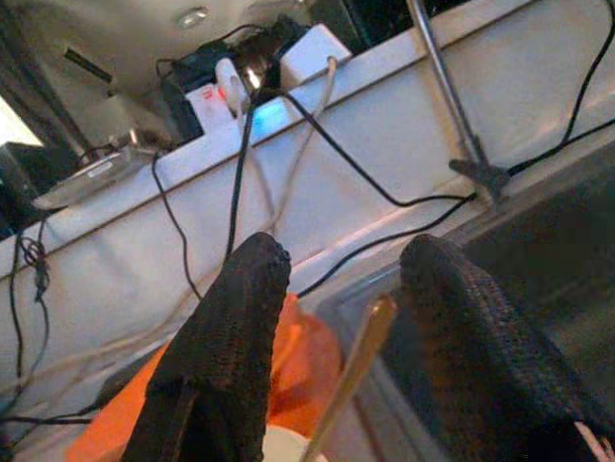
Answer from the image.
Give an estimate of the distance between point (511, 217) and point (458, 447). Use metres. 0.444
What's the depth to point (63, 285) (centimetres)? 48.8
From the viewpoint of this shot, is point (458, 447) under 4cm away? No.
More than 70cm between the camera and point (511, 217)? No.
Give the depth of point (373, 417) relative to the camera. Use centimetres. 26.5
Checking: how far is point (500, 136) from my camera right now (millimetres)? 542
